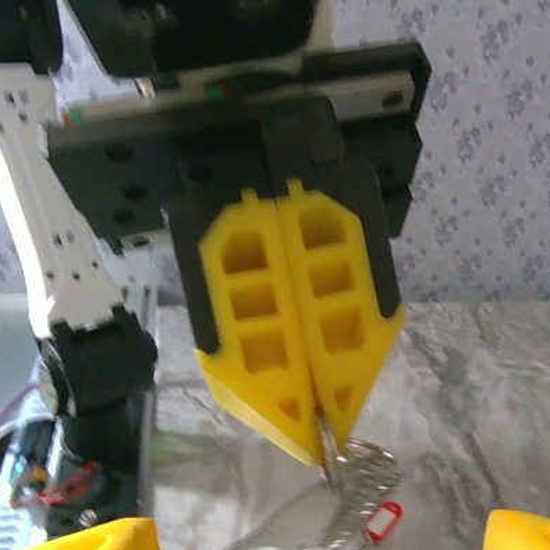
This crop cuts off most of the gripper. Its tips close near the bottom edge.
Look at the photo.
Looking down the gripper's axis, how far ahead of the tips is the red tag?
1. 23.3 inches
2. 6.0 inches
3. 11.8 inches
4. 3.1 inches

3

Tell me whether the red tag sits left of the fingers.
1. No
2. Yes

1

